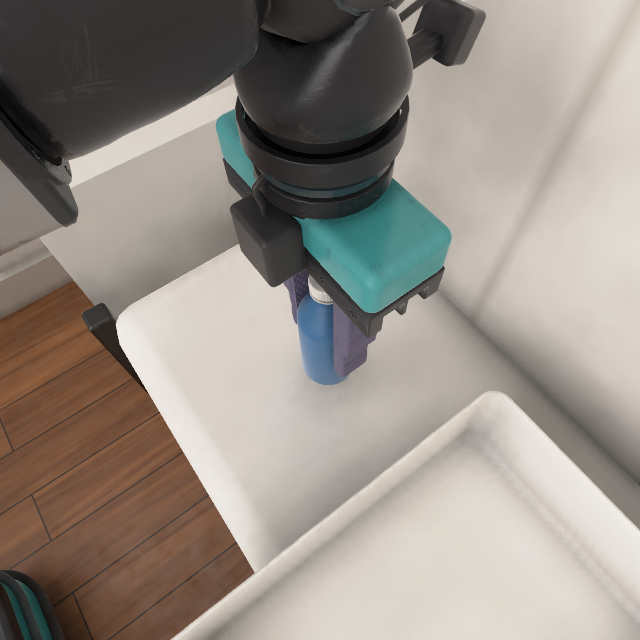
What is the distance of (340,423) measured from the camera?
428mm

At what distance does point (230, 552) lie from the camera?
1.215 m

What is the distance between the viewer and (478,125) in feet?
1.097

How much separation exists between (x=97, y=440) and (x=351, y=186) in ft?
4.521

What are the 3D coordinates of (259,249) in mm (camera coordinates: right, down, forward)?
(-27, -32, 222)

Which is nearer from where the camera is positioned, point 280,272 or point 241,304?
point 280,272

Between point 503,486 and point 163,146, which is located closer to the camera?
point 503,486

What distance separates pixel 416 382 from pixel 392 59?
1.092 ft

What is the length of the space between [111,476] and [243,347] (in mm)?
1050

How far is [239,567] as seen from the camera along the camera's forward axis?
1.199 m

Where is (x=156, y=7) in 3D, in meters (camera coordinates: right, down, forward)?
(-0.036, -0.068, 0.107)

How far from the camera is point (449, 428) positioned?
0.356 metres

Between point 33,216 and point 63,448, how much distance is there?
1426 millimetres

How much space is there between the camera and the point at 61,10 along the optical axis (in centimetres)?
10.0

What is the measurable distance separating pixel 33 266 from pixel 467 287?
1.452 m

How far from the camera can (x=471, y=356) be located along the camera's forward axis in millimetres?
457

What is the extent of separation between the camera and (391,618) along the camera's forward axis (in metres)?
0.353

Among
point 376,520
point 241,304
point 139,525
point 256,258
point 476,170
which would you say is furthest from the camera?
point 139,525

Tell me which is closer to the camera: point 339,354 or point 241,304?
point 339,354

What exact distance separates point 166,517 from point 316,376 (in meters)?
1.055

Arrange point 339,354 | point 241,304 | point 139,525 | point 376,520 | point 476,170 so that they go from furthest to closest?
point 139,525 > point 241,304 > point 376,520 > point 476,170 > point 339,354

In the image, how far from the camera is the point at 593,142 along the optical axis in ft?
0.892

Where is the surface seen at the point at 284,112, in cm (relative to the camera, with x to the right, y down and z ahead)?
(-1.2, -6.9, 16.2)
